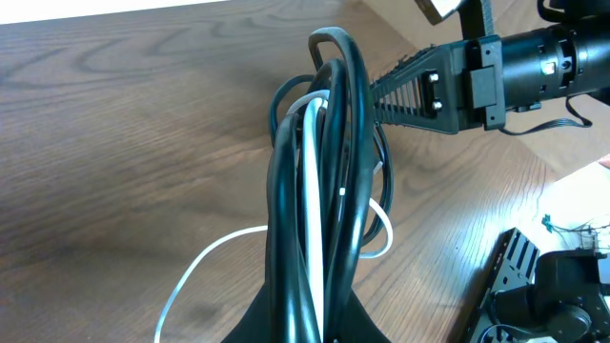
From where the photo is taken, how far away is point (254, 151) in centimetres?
46.9

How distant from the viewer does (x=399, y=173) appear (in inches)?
22.43

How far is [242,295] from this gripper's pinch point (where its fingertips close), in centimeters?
28.7

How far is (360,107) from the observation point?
7.6 centimetres

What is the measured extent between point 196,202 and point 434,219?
39.2 centimetres

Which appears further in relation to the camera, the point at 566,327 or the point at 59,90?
the point at 59,90

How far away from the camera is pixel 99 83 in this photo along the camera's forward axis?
431 mm

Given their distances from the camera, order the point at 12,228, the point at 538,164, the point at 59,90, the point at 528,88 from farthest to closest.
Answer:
the point at 538,164
the point at 59,90
the point at 12,228
the point at 528,88

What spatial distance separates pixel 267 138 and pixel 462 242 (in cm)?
37.9

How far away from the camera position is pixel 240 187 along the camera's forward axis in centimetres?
42.8

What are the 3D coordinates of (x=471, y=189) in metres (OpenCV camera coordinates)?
(0.335, 0.035, 0.629)

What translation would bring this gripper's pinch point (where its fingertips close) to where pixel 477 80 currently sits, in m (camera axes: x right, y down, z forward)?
(0.120, -0.097, 0.119)

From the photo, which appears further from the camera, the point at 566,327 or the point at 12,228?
the point at 566,327

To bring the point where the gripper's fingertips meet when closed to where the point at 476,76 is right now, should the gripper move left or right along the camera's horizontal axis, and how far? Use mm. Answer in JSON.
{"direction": "right", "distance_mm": 118}

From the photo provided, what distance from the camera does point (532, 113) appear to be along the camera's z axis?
781 millimetres

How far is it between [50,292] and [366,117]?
0.36 metres

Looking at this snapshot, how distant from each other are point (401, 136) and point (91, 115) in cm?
52.9

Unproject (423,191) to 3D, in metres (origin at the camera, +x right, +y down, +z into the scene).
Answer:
(0.214, 0.035, 0.569)

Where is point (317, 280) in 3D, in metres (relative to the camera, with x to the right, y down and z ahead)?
(0.002, 0.022, 0.063)

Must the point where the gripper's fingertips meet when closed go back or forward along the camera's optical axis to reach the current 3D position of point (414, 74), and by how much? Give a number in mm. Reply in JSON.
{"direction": "forward", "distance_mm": 141}

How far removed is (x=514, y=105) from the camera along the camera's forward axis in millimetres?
240

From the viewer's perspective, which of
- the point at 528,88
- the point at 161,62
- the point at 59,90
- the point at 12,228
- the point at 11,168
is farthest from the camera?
the point at 161,62

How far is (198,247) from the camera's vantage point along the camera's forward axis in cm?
36.2

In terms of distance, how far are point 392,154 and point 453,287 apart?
0.814ft

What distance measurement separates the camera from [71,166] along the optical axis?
35.7 cm

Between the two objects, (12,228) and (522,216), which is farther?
(522,216)

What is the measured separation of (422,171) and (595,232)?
483 millimetres
